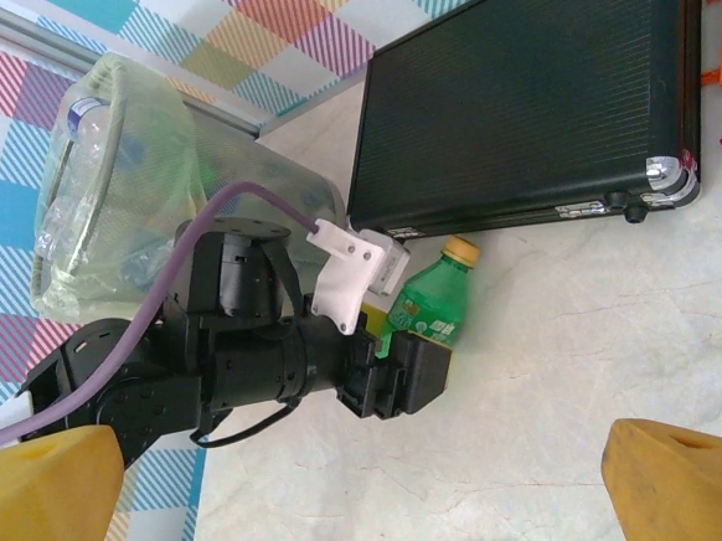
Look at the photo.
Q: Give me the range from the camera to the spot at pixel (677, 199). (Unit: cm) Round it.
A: 31 cm
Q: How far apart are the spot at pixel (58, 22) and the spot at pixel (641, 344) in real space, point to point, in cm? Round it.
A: 78 cm
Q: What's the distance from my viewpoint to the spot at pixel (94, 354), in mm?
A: 274 mm
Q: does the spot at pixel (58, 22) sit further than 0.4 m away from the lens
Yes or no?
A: yes
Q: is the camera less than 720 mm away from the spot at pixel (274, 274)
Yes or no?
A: yes
